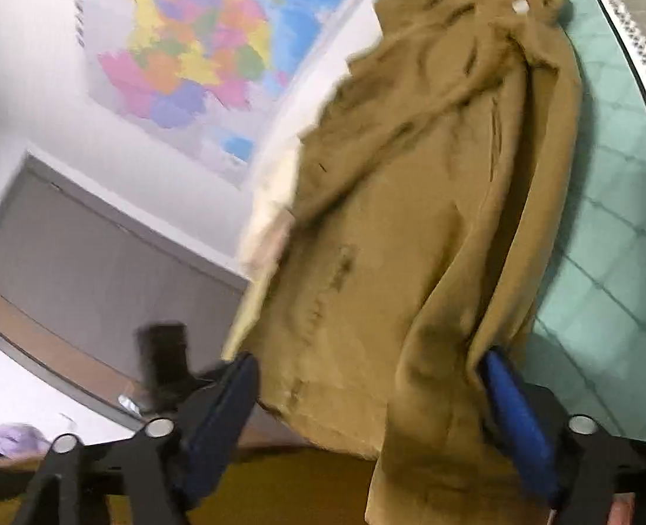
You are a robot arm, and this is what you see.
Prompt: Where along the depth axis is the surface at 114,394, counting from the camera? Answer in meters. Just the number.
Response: 1.427

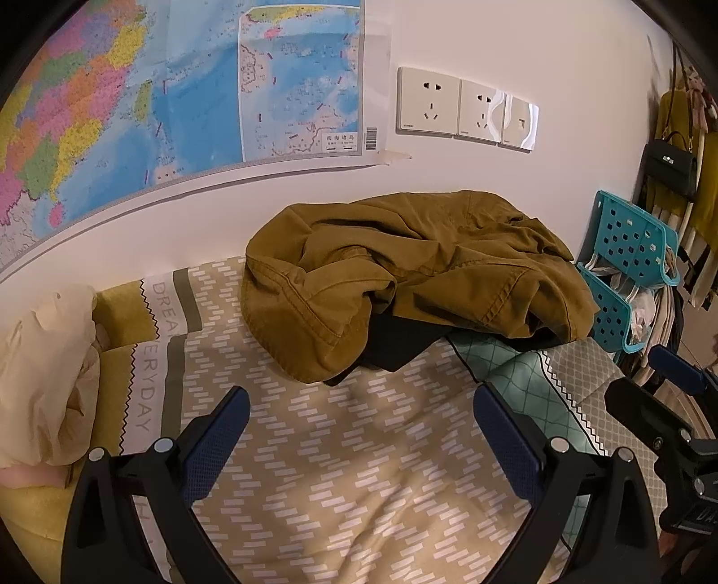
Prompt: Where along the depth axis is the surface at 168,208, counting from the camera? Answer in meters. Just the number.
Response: 0.244

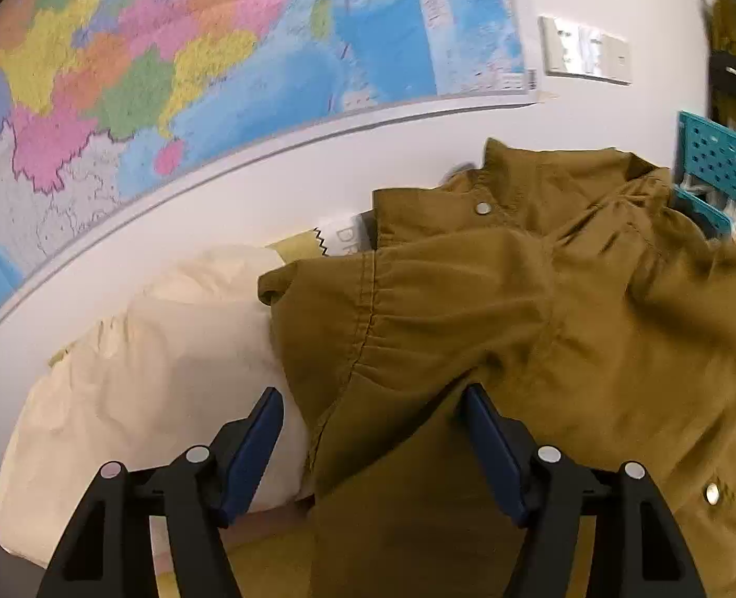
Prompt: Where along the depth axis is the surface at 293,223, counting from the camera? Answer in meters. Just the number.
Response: 0.321

